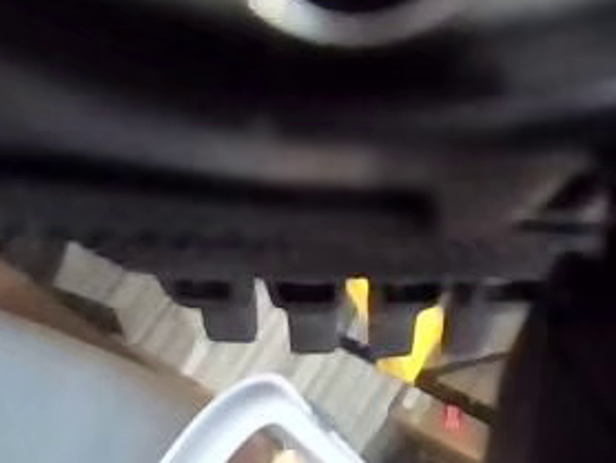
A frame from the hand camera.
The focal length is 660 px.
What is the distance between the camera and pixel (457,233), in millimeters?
58 millimeters
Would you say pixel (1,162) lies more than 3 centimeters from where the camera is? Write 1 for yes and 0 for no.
1
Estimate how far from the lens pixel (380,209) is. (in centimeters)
5.4 centimeters
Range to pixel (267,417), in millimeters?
372 millimeters
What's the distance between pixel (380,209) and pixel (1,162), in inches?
1.1 inches
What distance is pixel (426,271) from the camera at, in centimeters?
7.6 centimeters
